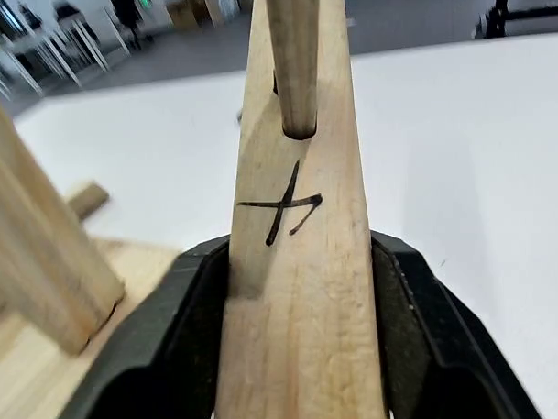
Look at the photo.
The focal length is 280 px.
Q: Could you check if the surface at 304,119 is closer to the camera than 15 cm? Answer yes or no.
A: yes
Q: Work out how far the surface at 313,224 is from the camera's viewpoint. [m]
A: about 0.080 m
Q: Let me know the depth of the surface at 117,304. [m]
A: about 0.160 m
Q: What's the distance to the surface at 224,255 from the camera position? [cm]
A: about 7.9 cm
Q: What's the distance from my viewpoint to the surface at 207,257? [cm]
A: about 7.4 cm
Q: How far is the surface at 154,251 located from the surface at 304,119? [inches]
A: about 5.6 in
